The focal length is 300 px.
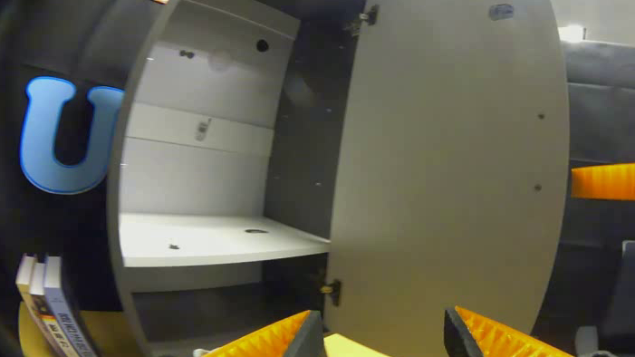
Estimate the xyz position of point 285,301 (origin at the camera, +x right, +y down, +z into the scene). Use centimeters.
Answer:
(-8.5, 31.8, 61.5)

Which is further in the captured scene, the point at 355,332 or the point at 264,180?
the point at 264,180

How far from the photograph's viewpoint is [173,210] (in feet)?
1.911

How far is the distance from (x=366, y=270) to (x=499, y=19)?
0.498 m

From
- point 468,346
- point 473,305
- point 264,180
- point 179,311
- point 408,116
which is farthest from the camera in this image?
point 264,180

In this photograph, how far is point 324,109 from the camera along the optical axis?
0.573m

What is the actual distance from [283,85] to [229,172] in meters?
0.284

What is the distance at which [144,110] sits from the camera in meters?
0.517

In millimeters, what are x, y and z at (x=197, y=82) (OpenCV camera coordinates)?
(-282, -237, 585)

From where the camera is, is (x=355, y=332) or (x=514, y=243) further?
(x=355, y=332)

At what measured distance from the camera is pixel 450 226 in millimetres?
349

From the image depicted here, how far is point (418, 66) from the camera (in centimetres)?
40.0

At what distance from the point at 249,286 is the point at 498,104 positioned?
2.262 feet

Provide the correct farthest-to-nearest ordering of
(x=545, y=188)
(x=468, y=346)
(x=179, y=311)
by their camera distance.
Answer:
(x=179, y=311) → (x=545, y=188) → (x=468, y=346)

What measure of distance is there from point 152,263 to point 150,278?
0.335m

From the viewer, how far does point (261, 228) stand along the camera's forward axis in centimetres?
58.2

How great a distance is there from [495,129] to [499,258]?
0.621 ft

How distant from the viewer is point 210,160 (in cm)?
62.4

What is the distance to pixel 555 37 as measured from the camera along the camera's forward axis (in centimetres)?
24.0

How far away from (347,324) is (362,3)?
743 mm

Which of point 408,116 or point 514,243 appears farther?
point 408,116

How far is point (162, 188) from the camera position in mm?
562

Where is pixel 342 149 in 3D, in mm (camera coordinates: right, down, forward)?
(44, -59, 508)
